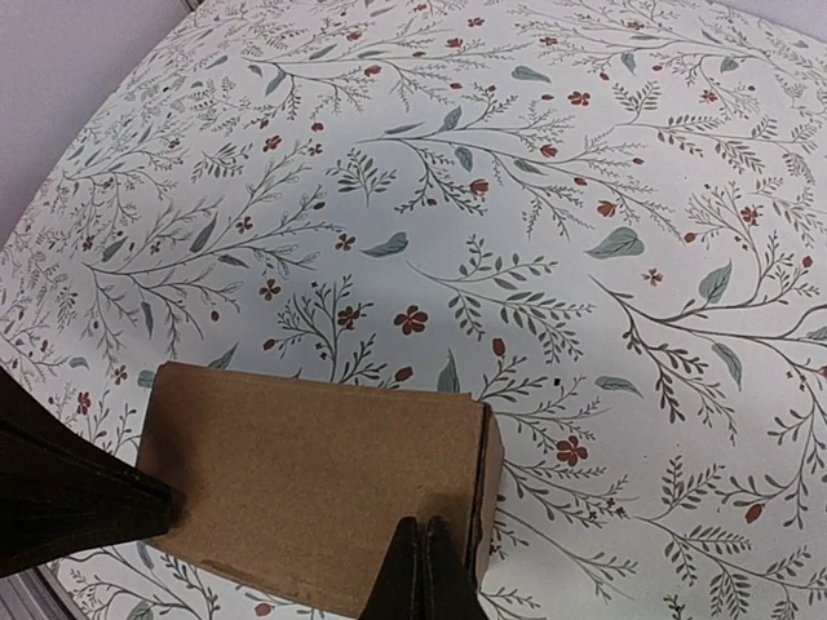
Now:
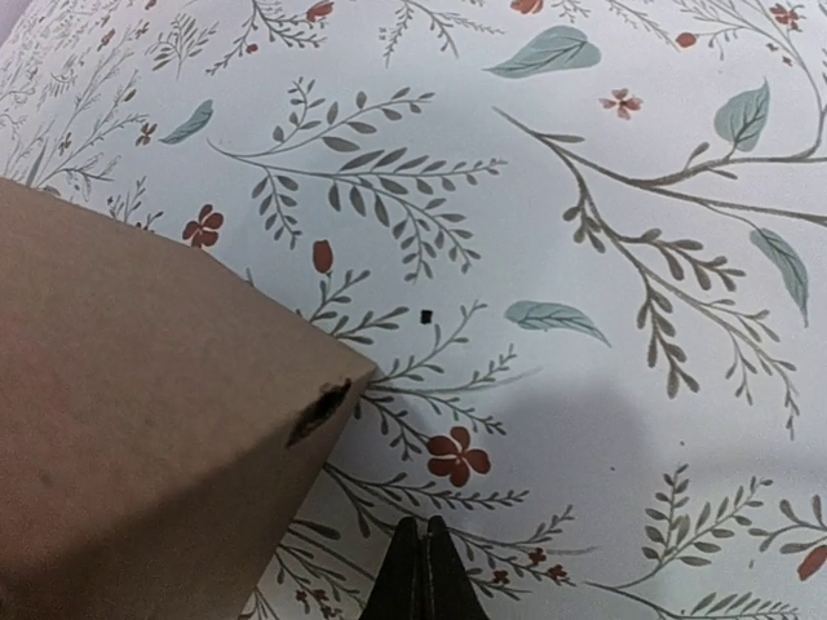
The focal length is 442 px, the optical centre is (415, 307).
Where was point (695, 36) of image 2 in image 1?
[695, 235]
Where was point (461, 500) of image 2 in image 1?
[573, 473]
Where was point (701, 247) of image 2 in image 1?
[687, 352]
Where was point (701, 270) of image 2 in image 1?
[686, 363]
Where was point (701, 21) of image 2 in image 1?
[699, 224]
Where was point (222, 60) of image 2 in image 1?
[408, 203]
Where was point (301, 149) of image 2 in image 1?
[480, 283]
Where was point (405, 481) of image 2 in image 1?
[544, 464]
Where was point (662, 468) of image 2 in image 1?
[668, 457]
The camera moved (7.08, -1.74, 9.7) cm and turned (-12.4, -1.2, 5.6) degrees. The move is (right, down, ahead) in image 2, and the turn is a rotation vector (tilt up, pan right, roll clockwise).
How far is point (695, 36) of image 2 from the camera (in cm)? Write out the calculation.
Same point in image 1: (695, 235)
Lens distortion: too large to triangulate
Depth by eye: about 10.0 cm
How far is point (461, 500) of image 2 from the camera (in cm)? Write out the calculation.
Same point in image 1: (573, 473)
Lens distortion: too large to triangulate
Depth by eye: about 9.6 cm
